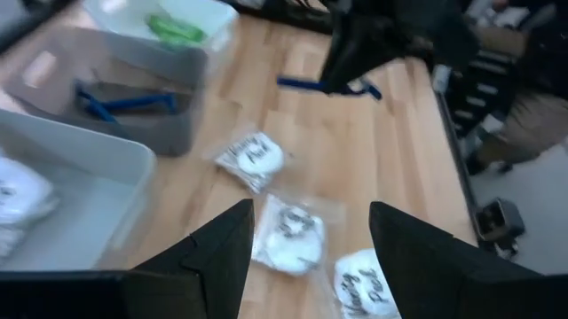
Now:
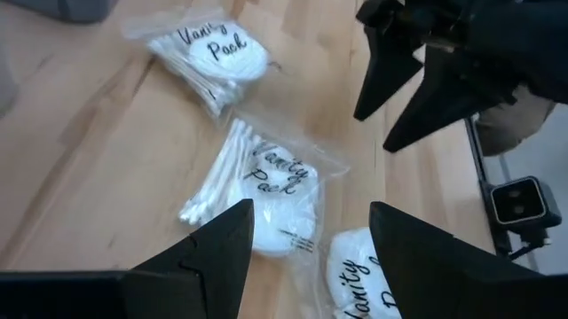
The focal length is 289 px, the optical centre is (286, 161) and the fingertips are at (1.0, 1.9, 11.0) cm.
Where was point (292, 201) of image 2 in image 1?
[305, 240]
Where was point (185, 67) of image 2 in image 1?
[237, 170]
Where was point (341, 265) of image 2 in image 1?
[341, 277]
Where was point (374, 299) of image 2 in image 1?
[364, 296]
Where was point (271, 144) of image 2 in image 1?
[290, 207]
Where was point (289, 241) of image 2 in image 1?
[304, 264]
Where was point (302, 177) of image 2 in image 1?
[311, 225]
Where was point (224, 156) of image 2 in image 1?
[263, 218]
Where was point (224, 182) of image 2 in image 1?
[263, 235]
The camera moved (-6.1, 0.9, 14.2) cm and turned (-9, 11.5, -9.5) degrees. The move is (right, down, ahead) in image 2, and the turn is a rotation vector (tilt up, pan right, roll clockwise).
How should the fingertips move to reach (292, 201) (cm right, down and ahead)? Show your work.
Match in image 1: (305, 240)
Lens distortion: small
Corrected for the turn = (305, 240) rotated by (9, -11.5, 9.5) degrees = (238, 191)
Shift in x = 238 - 292 = -54 px
Pixels from centre = 238 - 286 = -48 px
Depth = (focal length * move right - pixels from centre * move ahead) / shift = (289 * (-6.1) - (-48) * 14.2) / (-54) = (-1762.9 - (-681.6)) / (-54) = -1081.3 / (-54) = 20.0 cm
Right of the camera = (x - centre x) * depth / focal length = (292 - 286) * 20.0 / 289 = 0.4 cm
Down from the camera = (y - centre y) * depth / focal length = (201 - 161) * 20.0 / 289 = 2.8 cm
Offset = (right, down, depth) - fingertips = (0.4, 2.8, 20.0) - (1.0, 1.9, 11.0) = (-0.6, 0.9, 9.0) cm
Is that point where the fingertips would close? no
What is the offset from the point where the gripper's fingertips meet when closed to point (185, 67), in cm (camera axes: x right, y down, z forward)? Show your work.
Match in image 1: (237, 170)
Lens distortion: small
Corrected for the turn = (237, 170) rotated by (9, -11.5, 9.5) degrees = (177, 110)
Shift in y = 110 - 67 = 43 px
Pixels from centre = 110 - 161 = -51 px
Depth = (focal length * move down - pixels from centre * move ahead) / shift = (289 * 0.9 - (-51) * 14.2) / 43 = (260.1 - (-724.2)) / 43 = 984.3 / 43 = 22.9 cm
Right of the camera = (x - centre x) * depth / focal length = (185 - 286) * 22.9 / 289 = -8.0 cm
Down from the camera = (y - centre y) * depth / focal length = (67 - 161) * 22.9 / 289 = -7.4 cm
Offset = (right, down, depth) - fingertips = (-8.0, -7.4, 22.9) - (1.0, 1.9, 11.0) = (-9.0, -9.3, 11.9) cm
Is that point where the fingertips would close? no
